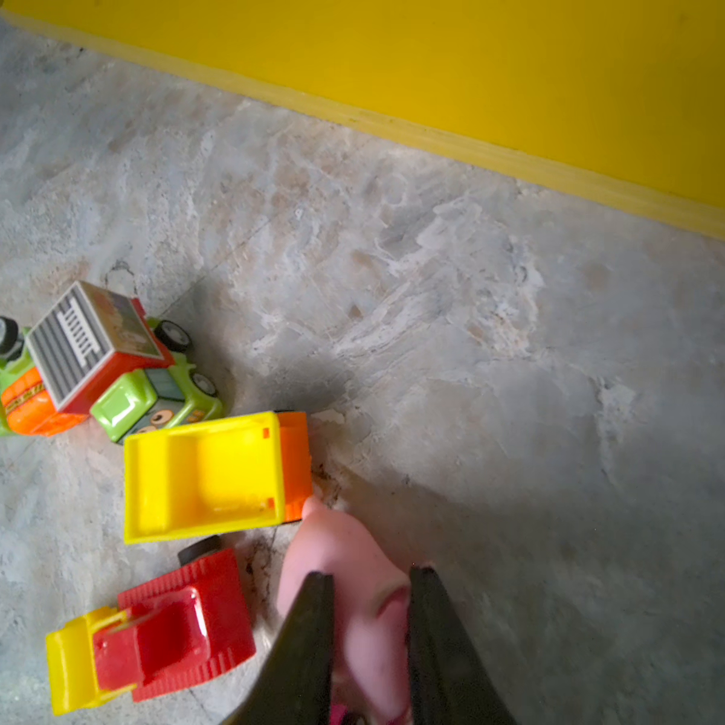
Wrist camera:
(1) What's the distance between the gripper's fingertips and the green truck at (86, 352)? Answer in a sentence.
Solution: From the end effector fingertips to the green truck at (86, 352) it is 0.097 m.
(2) need to line up on the yellow dump truck at (211, 477), how much each way
Answer in a sentence.
Solution: The planar move that aligns the end effector with the yellow dump truck at (211, 477) is 0.041 m left and 0.012 m up.
(3) Should the end effector go left or right so it's aligned with the red bulldozer at (163, 634)? Answer in a sentence.
Solution: The side of the gripper that the red bulldozer at (163, 634) is on is the left.
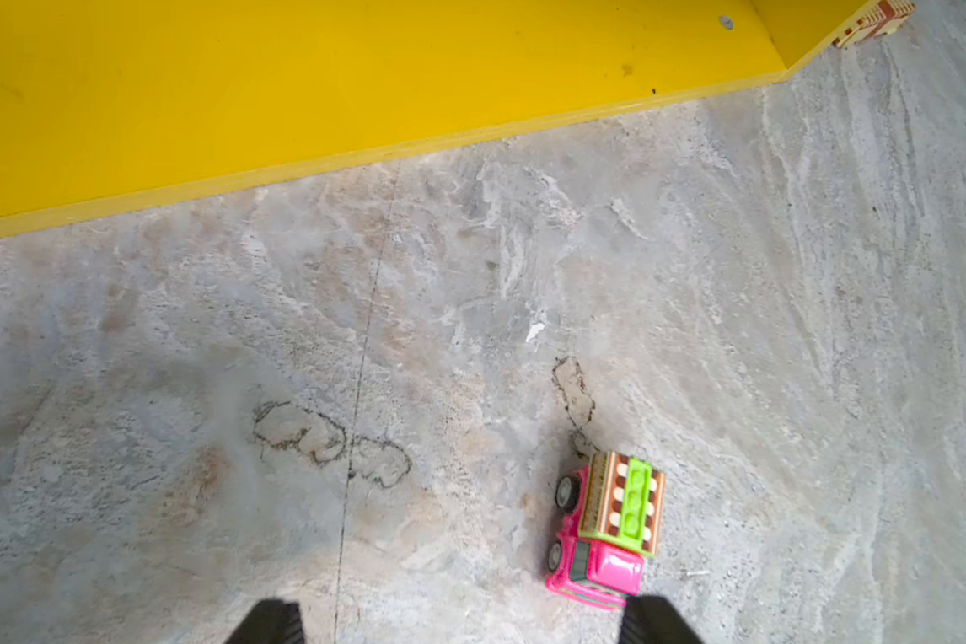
(4) What's the distance between the gripper's fingertips and the pink truck at (606, 533)? Answer in a sentence.
Solution: From the end effector fingertips to the pink truck at (606, 533) it is 0.113 m.
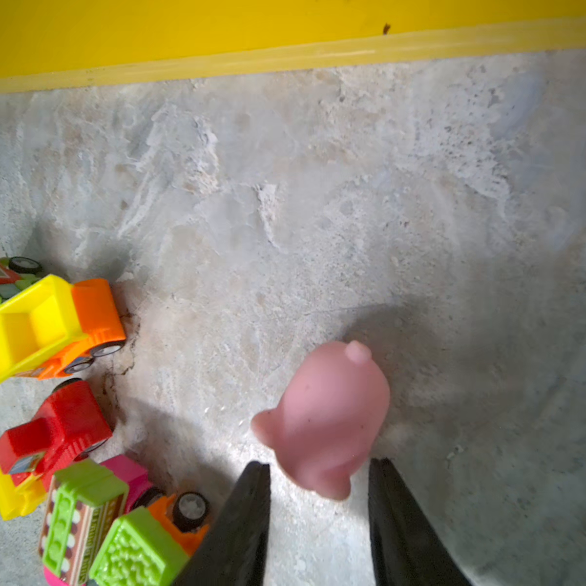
(5) What's the distance between the gripper's fingertips and the sixth pig at (330, 416)? Answer in a sentence.
Solution: From the end effector fingertips to the sixth pig at (330, 416) it is 0.019 m.
